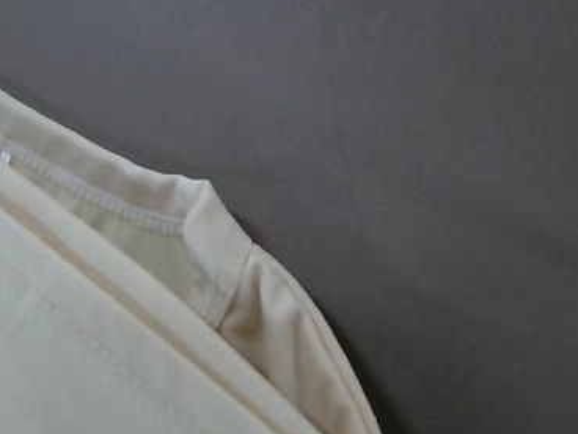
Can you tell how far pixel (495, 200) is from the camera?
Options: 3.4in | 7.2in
7.2in

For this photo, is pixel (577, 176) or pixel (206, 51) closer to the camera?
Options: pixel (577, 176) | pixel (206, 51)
pixel (577, 176)

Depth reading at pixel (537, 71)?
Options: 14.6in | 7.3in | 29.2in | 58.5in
7.3in

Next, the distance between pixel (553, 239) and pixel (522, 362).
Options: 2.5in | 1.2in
1.2in

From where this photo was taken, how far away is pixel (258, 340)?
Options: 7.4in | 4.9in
7.4in

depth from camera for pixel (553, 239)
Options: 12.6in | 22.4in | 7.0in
7.0in

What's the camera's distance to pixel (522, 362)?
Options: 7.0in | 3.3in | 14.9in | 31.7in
7.0in

